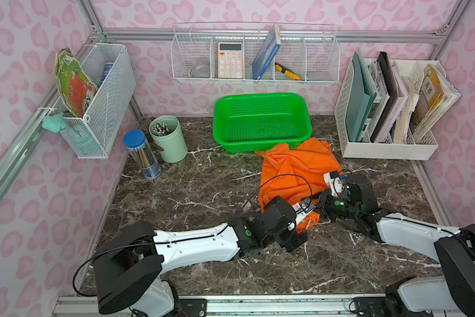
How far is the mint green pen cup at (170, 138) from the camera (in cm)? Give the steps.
Edge pixels: (157, 144), (182, 132)
Actual span ≈ 10.3 cm
Span in pixels = √((182 - 157)² + (144 - 132)²) = 28 px
Focal length ≈ 280 px
Distance = focal length × actual span / span in pixels = 280 × 10.3 / 28 = 103.0 cm
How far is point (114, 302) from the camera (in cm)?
42.9
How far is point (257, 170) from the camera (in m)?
1.05
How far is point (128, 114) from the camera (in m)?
1.20
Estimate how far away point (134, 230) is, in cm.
46.1
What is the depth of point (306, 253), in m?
0.85
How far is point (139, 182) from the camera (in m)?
1.02
